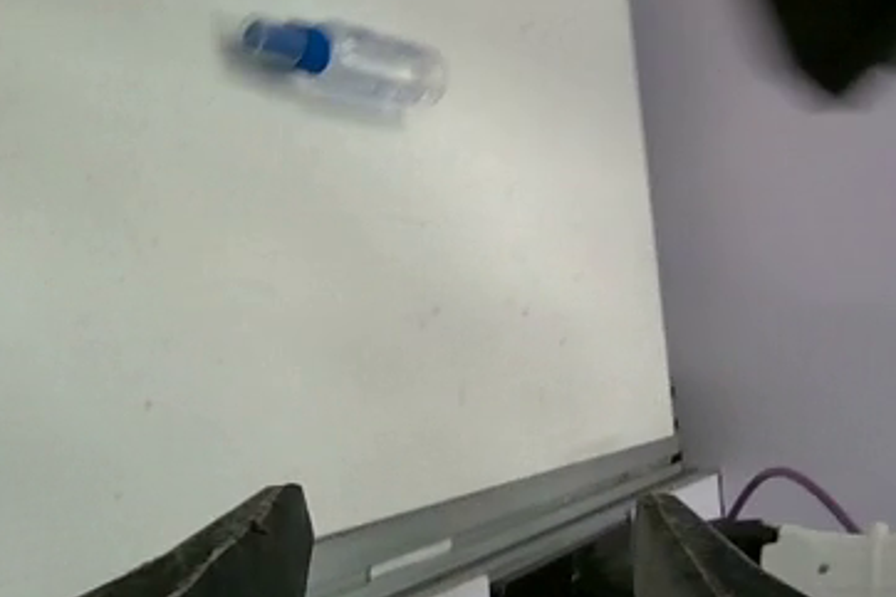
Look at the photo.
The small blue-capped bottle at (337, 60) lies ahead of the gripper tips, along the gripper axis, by 337 millimetres.
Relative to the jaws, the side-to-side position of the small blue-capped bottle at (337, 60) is 75 millimetres left.
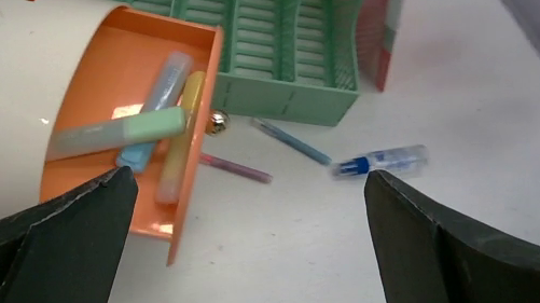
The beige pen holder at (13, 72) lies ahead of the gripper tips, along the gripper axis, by 118 millimetres.
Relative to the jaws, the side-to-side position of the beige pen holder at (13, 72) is 157 millimetres left.
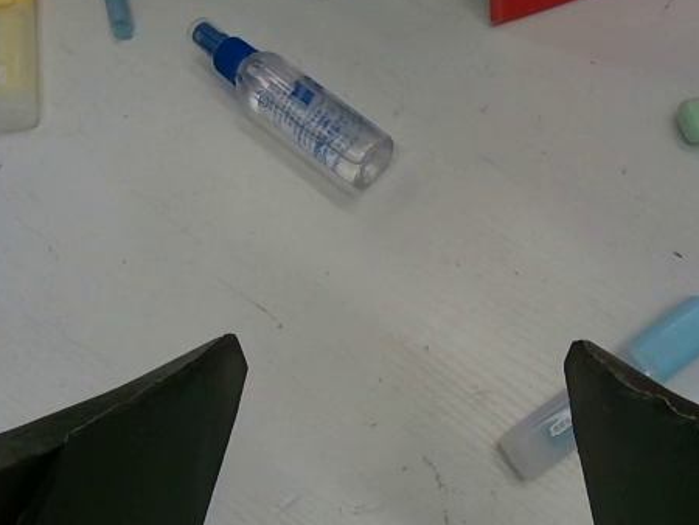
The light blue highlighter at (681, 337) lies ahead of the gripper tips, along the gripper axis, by 76 millimetres.
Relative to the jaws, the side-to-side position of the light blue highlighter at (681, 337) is 121 millimetres right.
